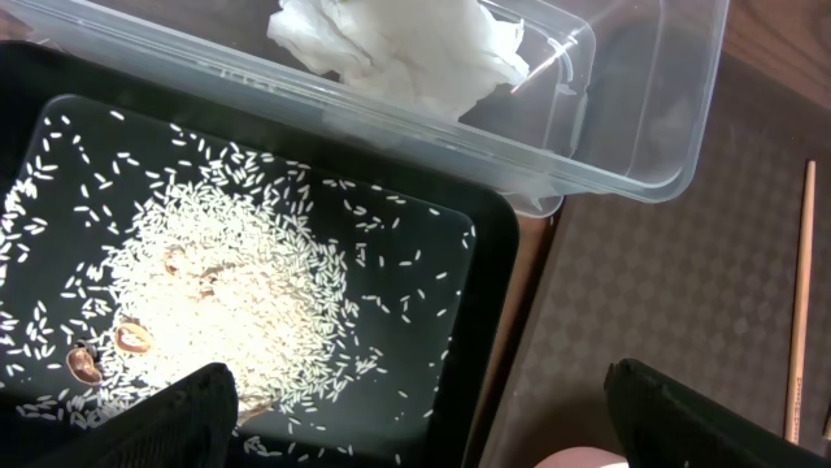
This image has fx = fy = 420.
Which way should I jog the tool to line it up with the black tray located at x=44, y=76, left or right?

left

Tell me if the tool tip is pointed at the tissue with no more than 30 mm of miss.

no

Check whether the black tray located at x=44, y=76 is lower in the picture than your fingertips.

no

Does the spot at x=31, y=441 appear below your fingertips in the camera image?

yes

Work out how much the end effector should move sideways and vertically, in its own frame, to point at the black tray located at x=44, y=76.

183 mm to the left and 52 mm up

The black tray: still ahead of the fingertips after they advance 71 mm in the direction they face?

yes

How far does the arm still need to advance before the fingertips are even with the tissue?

~185 mm

